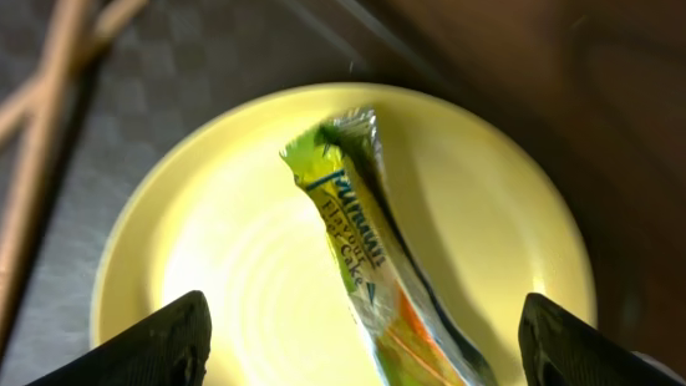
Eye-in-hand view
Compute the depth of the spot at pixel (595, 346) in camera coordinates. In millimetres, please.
Approximately 67 mm
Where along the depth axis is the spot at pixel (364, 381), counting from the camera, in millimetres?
Approximately 176 mm
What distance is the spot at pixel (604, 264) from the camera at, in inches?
Approximately 6.8 in
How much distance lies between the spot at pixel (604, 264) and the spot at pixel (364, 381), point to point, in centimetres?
Approximately 11.7 cm
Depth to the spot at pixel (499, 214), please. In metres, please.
Approximately 0.157 m
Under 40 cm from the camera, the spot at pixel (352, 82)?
Yes
